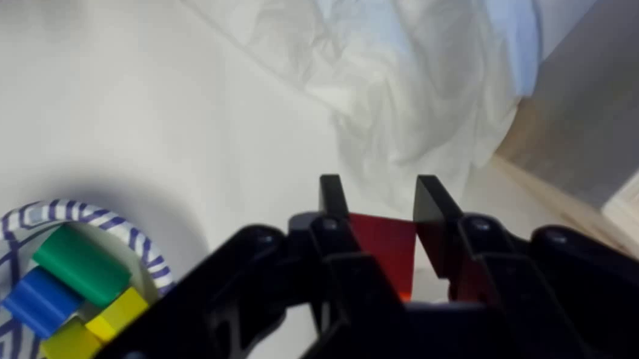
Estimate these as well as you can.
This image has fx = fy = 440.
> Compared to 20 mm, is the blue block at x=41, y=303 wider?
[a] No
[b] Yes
[b] Yes
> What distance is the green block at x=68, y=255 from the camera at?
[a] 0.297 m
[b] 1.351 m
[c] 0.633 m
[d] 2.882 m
[a] 0.297 m
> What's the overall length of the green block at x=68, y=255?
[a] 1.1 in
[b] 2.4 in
[b] 2.4 in
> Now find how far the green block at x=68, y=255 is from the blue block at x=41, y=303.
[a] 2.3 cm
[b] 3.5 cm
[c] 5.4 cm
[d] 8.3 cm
[b] 3.5 cm
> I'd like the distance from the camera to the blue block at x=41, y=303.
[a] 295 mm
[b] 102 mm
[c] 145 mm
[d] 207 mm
[a] 295 mm
